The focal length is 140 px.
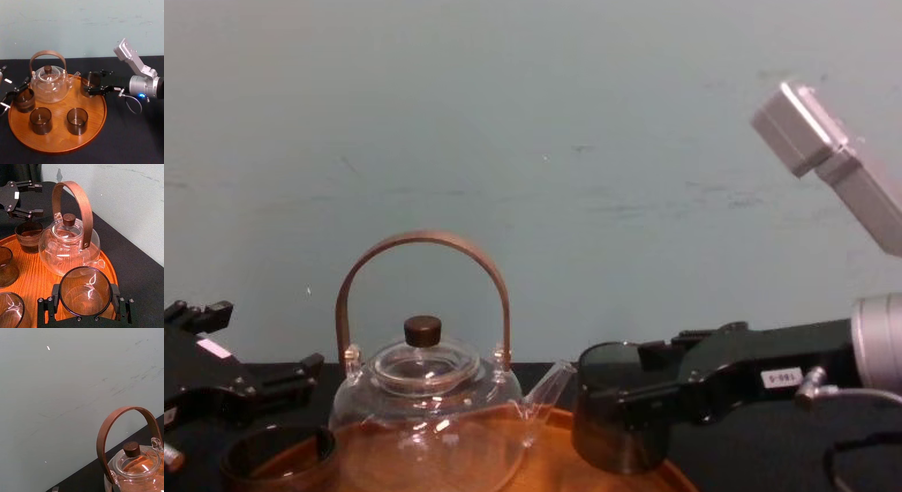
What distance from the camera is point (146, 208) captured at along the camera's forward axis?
0.349 meters

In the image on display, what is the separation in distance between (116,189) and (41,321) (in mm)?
402

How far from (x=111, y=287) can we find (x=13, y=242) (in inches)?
12.43

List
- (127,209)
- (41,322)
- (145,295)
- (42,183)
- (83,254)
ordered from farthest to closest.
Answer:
(42,183), (127,209), (145,295), (83,254), (41,322)

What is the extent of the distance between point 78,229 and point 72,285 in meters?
0.121

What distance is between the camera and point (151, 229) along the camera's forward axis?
1.162 ft

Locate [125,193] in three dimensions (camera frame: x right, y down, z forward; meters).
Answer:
(0.126, -0.152, 0.389)

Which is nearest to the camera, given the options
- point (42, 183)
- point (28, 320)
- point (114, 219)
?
point (28, 320)

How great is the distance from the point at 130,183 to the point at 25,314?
0.386 metres

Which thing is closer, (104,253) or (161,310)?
(161,310)

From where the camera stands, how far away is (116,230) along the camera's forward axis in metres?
0.465

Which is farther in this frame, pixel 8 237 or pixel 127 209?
pixel 127 209

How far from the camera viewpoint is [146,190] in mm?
334

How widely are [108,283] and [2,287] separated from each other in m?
0.222

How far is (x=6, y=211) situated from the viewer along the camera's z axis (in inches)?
10.93

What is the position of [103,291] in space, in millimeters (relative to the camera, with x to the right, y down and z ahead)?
(30, 63, 184)

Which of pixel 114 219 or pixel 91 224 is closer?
pixel 91 224

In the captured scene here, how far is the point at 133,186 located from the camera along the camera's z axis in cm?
36.3

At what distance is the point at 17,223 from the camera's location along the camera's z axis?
0.452 metres

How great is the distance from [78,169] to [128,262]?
0.427m

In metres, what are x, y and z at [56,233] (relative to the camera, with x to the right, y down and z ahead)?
(-0.051, -0.025, 0.273)

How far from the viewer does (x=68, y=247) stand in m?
0.263

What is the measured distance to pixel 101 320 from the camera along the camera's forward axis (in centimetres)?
12.4
